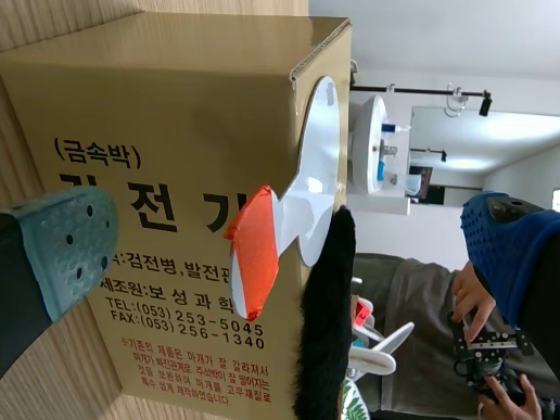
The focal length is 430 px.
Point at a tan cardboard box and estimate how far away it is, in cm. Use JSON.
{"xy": [174, 112], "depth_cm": 12.8}
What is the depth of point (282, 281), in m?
0.15
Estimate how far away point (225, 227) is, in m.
0.15
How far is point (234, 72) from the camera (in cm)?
11.9
